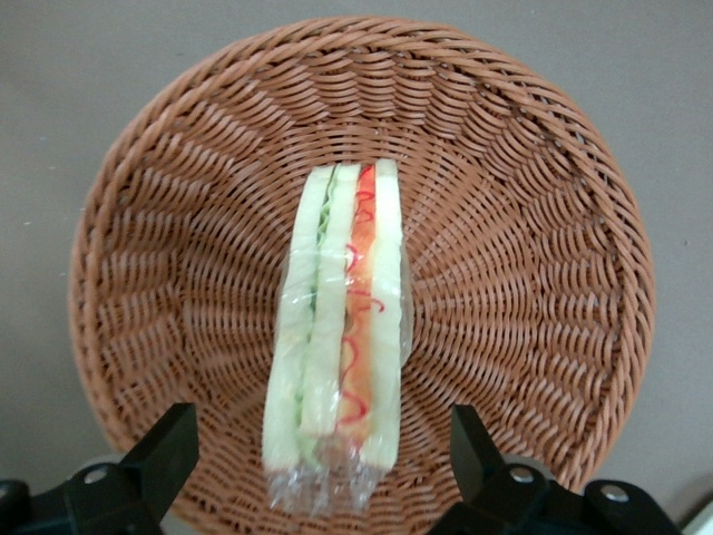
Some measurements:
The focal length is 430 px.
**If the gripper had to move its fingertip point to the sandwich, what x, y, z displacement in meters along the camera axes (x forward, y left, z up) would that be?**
(0.003, -0.004, 0.029)

